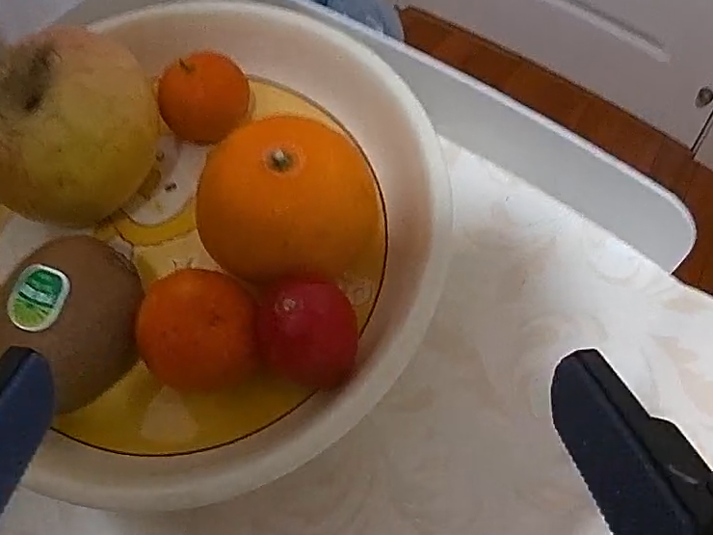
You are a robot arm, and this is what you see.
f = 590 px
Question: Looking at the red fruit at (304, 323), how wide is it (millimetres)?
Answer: Approx. 27 mm.

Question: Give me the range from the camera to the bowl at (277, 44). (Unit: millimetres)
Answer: Approx. 229 mm.

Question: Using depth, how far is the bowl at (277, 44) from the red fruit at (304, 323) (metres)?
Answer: Approx. 0.122 m.

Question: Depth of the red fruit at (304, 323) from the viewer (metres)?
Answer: Approx. 0.149 m.

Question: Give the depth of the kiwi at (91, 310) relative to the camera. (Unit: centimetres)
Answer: Approx. 15.7 cm.

